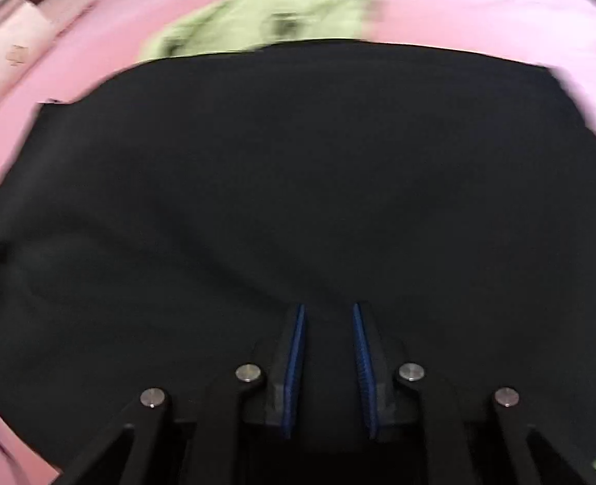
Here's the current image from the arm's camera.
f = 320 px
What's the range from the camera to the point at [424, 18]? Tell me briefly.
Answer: Somewhere near 9.4 inches.
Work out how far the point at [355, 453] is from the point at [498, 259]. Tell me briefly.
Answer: That's roughly 3.7 inches.
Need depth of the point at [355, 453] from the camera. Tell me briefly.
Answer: It's 3.4 inches away.
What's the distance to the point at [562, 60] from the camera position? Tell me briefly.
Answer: 7.4 inches.
